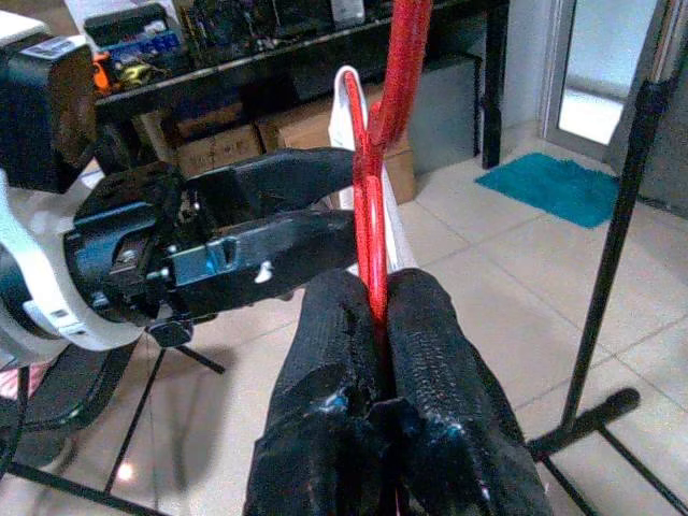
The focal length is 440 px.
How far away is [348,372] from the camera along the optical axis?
0.210 feet

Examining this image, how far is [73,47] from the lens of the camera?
0.139m

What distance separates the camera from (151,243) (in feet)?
0.473

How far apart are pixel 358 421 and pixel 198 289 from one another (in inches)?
3.87

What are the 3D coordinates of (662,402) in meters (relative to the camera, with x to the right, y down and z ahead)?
(0.660, 0.312, 0.908)

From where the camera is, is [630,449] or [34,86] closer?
[34,86]

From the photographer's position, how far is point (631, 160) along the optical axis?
0.570 meters

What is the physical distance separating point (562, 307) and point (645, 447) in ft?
1.101

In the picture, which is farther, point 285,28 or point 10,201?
point 285,28

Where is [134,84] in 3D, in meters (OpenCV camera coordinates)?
(-0.555, -0.443, 1.127)

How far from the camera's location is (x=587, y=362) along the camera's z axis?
0.767m

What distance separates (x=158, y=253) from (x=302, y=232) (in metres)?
0.051

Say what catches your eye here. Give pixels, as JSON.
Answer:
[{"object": "red hanger", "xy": [372, 232]}]

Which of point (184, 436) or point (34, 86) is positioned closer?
point (34, 86)

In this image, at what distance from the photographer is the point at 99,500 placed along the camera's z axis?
2.819ft

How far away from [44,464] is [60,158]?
1.187 metres

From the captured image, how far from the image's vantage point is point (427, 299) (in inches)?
3.08

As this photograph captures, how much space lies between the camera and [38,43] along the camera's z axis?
5.44 inches
